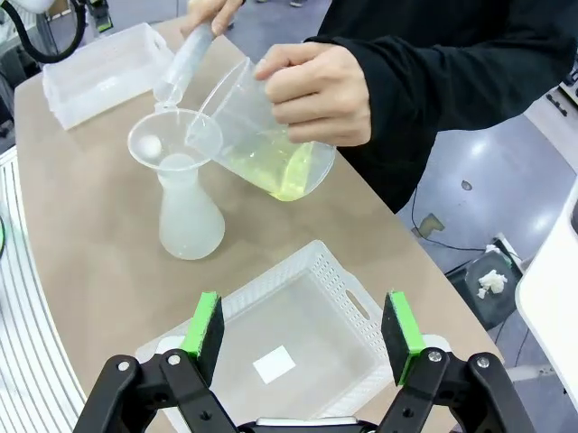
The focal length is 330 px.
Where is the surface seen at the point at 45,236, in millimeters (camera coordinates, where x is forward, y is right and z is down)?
(461, -429, 26)

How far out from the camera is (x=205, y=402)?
7.6cm

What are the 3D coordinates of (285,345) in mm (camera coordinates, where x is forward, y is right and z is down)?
(448, -6, 178)

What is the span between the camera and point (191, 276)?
1.562ft

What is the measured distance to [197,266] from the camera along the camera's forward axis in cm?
48.5

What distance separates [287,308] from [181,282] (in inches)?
6.44

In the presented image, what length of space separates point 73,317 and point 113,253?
0.124 meters

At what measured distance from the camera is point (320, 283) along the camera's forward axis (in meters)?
0.494

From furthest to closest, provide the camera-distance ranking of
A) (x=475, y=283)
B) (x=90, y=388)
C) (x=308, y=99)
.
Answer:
(x=475, y=283) > (x=90, y=388) > (x=308, y=99)

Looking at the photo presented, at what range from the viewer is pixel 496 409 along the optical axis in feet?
0.216

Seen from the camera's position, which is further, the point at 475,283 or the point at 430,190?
the point at 430,190

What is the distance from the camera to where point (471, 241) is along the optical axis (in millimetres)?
1733

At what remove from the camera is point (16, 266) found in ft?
1.769

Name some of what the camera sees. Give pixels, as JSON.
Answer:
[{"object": "solution", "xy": [270, 171]}, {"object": "tipped beaker", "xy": [261, 118]}]

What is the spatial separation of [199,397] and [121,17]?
125.43 inches

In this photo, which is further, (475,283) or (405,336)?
(475,283)

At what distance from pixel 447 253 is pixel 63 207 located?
1758 mm

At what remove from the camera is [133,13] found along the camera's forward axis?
2.259 metres
